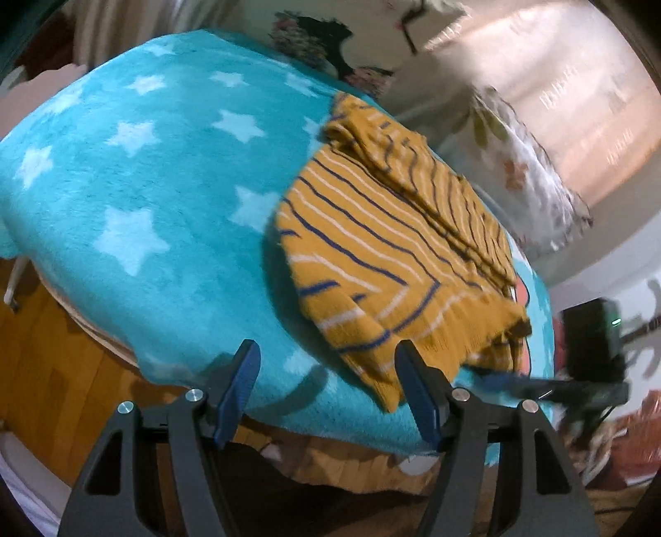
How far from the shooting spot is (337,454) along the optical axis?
2.836 ft

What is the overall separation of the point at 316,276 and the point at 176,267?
0.314ft

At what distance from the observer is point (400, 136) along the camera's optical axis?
0.347 m

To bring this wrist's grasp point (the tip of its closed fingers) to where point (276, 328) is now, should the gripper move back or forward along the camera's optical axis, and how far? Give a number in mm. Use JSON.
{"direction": "forward", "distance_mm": 36}

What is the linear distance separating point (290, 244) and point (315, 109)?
9.67 inches

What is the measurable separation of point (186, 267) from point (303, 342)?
3.70 inches

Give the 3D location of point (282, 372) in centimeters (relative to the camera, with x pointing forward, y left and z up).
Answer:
(15.8, 3.0, -6.4)

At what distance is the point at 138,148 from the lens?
0.507 feet

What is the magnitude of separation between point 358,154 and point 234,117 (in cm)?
14.9

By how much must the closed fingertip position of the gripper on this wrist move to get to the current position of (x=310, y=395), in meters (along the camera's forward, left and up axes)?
(0.034, 0.012, -0.050)

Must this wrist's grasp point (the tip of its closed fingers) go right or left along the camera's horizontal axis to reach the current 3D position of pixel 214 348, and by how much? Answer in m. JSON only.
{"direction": "left", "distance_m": 0.071}

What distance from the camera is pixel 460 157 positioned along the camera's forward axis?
458 millimetres

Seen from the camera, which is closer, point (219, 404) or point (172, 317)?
point (219, 404)

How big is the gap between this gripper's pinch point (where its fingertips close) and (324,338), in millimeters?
50

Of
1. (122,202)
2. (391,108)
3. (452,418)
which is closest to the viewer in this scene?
(452,418)

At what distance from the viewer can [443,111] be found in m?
0.418

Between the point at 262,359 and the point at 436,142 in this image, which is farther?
the point at 436,142

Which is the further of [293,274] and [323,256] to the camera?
[323,256]

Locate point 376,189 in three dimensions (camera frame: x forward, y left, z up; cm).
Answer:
(27.9, -5.7, 10.0)

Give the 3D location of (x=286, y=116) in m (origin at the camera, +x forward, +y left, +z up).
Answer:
(0.264, 0.050, 0.196)

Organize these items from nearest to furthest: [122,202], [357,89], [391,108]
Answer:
[122,202] → [357,89] → [391,108]

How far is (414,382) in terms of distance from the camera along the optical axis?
0.087 meters

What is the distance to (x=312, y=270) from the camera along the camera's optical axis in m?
0.178

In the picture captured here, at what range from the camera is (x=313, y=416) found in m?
0.171

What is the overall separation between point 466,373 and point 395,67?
0.500 metres

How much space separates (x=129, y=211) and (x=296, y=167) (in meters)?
0.161

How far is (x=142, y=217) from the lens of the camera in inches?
5.59
